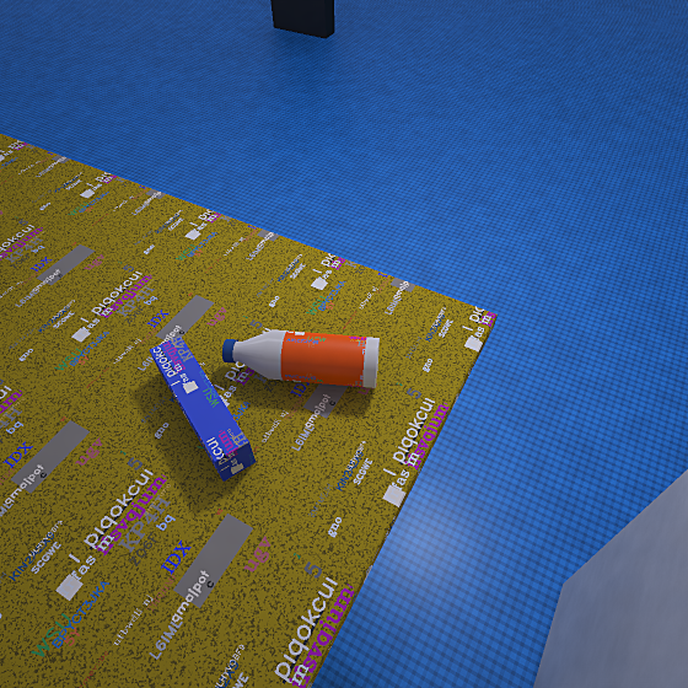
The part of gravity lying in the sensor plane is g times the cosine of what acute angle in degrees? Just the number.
51
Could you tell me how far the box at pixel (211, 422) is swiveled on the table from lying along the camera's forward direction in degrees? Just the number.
33
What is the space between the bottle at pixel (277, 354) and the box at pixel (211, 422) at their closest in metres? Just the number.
0.029
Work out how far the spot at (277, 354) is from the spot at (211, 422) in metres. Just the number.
0.109
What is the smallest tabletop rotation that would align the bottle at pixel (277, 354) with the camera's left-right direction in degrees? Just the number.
7
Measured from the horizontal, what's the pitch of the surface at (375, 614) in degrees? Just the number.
0
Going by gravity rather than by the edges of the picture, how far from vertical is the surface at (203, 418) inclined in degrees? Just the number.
90
